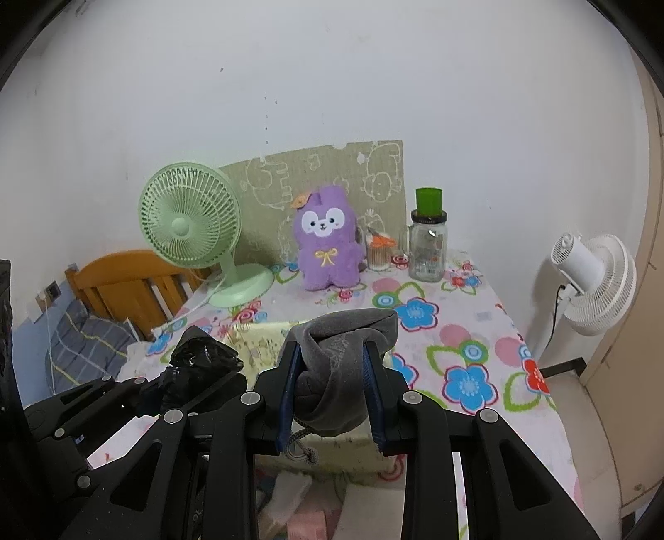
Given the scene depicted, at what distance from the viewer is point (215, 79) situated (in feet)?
1.376

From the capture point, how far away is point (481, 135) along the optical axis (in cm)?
44.3

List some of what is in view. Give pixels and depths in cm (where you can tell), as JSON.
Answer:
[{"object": "green cartoon-print board", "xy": [386, 166], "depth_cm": 52.1}, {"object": "purple plush bunny", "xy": [326, 239], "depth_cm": 50.6}, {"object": "grey drawstring cord", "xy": [301, 447]}, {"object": "white fan", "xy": [598, 283]}, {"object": "green lid", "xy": [429, 201], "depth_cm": 42.7}, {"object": "mint-green desk fan", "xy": [191, 220], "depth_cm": 38.7}]

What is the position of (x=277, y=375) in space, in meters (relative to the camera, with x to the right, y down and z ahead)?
(-0.020, 0.035, 0.092)

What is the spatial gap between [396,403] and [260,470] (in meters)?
0.254

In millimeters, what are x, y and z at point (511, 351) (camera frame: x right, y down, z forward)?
(279, 103, 313)

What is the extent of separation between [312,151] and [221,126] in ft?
0.778

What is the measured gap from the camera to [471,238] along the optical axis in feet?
1.906

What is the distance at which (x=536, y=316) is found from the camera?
677mm

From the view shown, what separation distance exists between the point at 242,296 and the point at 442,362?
419 mm

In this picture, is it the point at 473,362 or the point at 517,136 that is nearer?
the point at 473,362

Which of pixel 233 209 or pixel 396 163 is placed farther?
pixel 396 163

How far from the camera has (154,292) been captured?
0.779 meters

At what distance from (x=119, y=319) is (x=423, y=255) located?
1204 millimetres

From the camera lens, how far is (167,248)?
0.414 m

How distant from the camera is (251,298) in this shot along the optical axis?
0.545 metres

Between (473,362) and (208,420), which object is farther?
(473,362)

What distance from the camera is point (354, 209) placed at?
0.583m
